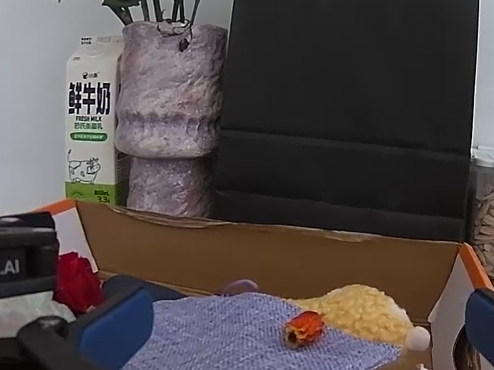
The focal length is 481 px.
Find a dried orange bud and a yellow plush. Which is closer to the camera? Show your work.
Dried orange bud: pixel (302, 326), depth ~ 19.4 cm
Yellow plush: pixel (362, 308), depth ~ 23.6 cm
Comparison: 19.4 < 23.6
Closer: dried orange bud
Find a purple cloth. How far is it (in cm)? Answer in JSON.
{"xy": [245, 350], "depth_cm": 18.4}
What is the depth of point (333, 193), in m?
0.47
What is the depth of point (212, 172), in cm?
54.8
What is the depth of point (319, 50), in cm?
46.0
